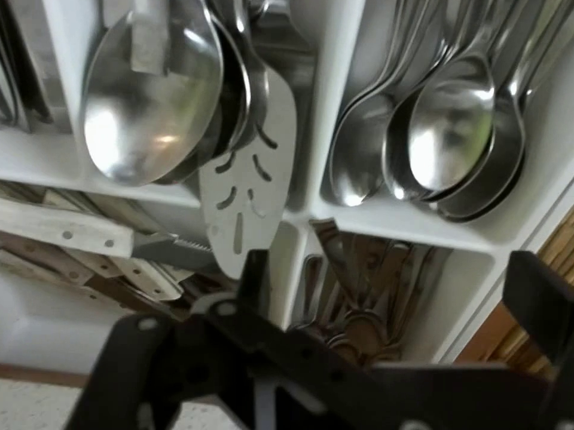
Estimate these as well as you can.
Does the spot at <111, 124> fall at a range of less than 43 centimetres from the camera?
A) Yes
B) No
A) Yes
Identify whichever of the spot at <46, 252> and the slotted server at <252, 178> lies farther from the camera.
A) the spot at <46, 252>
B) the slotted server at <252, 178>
A) the spot at <46, 252>
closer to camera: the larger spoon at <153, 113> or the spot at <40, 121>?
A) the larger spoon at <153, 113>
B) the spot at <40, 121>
A) the larger spoon at <153, 113>
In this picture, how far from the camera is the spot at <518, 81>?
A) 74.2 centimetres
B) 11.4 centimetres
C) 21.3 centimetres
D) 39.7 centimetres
C) 21.3 centimetres
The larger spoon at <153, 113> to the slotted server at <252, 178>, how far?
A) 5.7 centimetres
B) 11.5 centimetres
A) 5.7 centimetres
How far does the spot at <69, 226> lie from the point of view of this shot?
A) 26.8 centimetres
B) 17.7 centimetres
A) 26.8 centimetres
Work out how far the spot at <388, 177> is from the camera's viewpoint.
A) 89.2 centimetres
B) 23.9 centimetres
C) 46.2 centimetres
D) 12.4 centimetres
B) 23.9 centimetres
